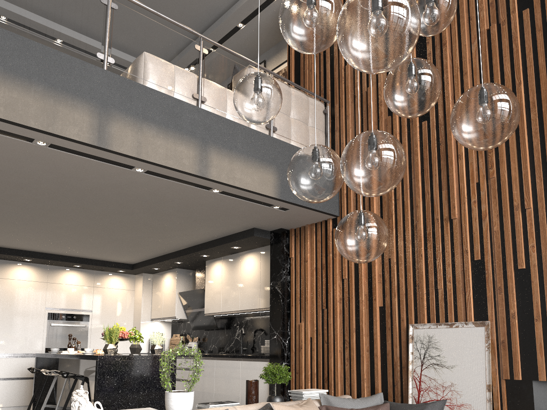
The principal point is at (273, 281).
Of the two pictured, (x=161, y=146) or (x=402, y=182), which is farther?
(x=402, y=182)

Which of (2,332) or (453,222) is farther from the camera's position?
(2,332)

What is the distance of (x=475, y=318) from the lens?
3820 mm

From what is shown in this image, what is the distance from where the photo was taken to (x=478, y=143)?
1707 millimetres

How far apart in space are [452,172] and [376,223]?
2.43m

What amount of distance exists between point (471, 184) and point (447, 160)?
0.35 m

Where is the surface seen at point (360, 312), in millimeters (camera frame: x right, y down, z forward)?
(867, 309, 4668)

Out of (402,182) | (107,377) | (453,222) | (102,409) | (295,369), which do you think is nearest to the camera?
(102,409)

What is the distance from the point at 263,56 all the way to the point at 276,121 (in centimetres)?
318

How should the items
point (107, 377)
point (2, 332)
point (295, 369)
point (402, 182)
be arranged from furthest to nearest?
point (2, 332)
point (295, 369)
point (107, 377)
point (402, 182)

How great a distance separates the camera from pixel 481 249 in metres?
3.84

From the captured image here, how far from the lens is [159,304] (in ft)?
26.4

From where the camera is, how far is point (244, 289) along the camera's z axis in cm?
628

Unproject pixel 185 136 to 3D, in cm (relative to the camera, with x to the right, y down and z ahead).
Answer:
(-72, -118, 383)

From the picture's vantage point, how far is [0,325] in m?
6.97

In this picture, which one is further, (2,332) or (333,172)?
(2,332)

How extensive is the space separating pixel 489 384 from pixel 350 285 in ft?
5.46

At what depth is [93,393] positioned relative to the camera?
18.1ft

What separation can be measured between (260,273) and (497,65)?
3432mm

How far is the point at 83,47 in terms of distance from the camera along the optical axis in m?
3.42

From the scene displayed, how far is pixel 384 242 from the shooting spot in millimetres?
2025

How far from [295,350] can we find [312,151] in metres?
3.73

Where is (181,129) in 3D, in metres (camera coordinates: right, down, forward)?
(-0.75, -1.24, 3.82)
